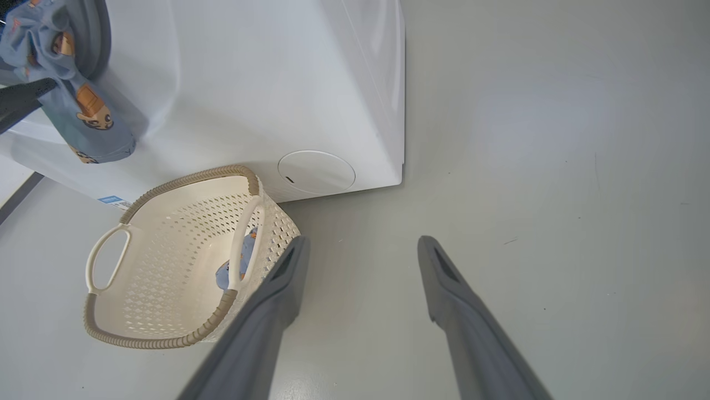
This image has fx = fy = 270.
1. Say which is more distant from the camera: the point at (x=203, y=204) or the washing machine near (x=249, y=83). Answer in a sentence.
Looking at the point at (x=203, y=204) and the washing machine near (x=249, y=83), the one further back is the point at (x=203, y=204).
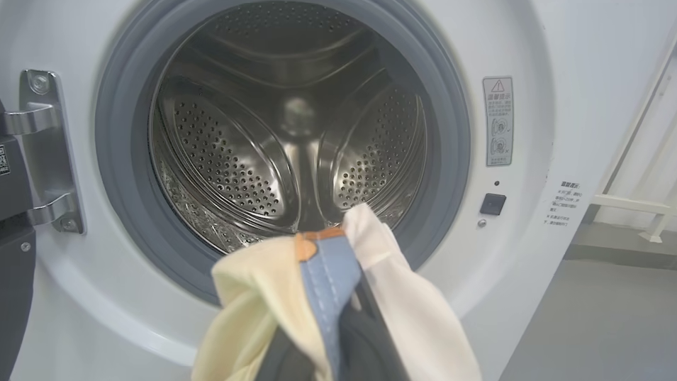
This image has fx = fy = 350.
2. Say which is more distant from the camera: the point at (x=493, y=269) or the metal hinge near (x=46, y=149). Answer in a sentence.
Looking at the point at (x=493, y=269) and the metal hinge near (x=46, y=149), the one further back is the point at (x=493, y=269).
